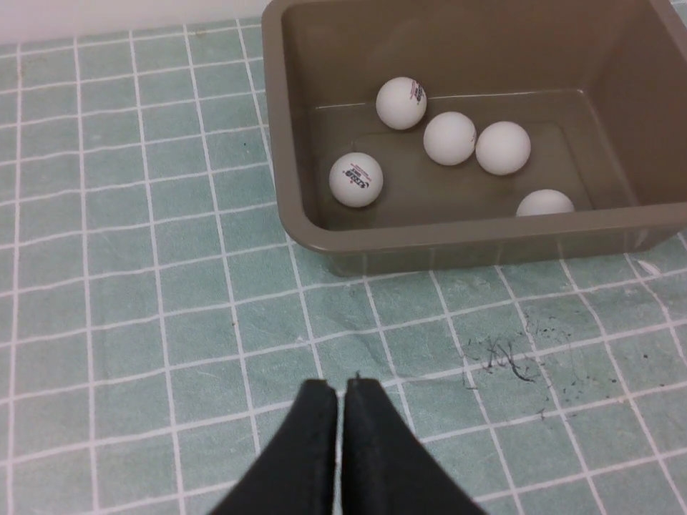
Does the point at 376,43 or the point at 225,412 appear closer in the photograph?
the point at 225,412

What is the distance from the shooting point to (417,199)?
0.493 meters

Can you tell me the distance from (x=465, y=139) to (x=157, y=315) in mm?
257

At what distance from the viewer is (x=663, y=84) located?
1.568 feet

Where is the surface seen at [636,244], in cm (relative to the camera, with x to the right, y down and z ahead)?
(20.5, -0.9, 46.0)

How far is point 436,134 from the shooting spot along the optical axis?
0.491 m

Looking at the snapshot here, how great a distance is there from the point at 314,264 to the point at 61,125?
241 mm

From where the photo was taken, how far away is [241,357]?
41.7 cm

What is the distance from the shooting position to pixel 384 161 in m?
0.511

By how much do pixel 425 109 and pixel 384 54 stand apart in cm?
5.4

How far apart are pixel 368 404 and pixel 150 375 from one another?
1.098 ft

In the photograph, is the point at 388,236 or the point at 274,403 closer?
the point at 388,236

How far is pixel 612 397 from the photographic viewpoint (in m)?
0.418

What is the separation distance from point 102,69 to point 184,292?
0.779ft

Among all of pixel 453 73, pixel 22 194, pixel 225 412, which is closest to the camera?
pixel 225 412

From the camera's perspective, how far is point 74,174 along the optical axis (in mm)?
491

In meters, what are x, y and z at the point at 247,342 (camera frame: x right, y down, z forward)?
(-0.063, 0.056, 0.423)

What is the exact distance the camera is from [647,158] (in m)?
0.492

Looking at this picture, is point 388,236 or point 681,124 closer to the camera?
point 388,236

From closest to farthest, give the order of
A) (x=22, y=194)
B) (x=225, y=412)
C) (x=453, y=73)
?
(x=225, y=412), (x=22, y=194), (x=453, y=73)

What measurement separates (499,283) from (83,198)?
31.0 centimetres

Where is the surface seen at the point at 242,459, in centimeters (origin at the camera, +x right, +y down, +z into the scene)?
(-6.0, 12.0, 38.2)

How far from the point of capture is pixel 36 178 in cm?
48.6
